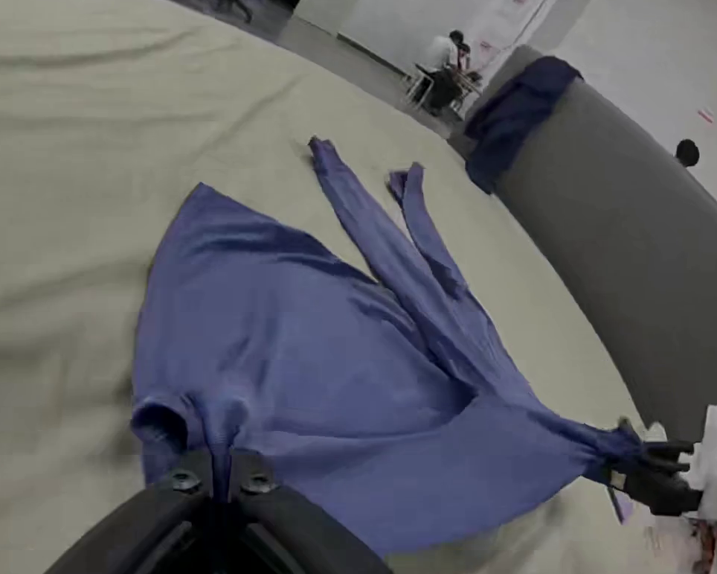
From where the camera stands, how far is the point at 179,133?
0.444 metres

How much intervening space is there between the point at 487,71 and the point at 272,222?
8.265 meters

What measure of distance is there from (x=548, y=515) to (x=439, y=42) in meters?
6.171

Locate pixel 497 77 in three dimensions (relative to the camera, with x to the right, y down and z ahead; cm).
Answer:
(57.2, -75.9, 146.1)

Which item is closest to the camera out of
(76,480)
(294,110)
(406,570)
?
(76,480)

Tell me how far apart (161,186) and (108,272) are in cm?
13.2

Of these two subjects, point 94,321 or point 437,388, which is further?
point 437,388

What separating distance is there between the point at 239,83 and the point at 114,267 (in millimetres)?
546

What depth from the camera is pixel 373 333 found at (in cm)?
40.7

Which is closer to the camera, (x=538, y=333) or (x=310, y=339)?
(x=310, y=339)

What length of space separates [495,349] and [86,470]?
48.6 centimetres

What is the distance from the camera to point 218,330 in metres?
0.290

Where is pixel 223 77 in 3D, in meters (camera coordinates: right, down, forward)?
(-0.218, -0.368, 0.653)

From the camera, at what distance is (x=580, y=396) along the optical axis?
72.8cm

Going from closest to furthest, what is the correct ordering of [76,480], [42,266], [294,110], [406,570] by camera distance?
1. [76,480]
2. [42,266]
3. [406,570]
4. [294,110]

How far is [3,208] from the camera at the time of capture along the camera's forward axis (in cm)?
22.8

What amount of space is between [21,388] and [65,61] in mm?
459

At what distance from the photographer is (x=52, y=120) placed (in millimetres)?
319

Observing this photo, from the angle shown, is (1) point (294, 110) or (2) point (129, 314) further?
(1) point (294, 110)

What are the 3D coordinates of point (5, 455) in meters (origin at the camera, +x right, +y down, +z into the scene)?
(-0.170, 0.091, 0.150)

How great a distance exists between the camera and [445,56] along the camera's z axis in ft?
17.980

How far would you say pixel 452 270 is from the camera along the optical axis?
2.089 ft

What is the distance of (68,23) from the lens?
476 mm
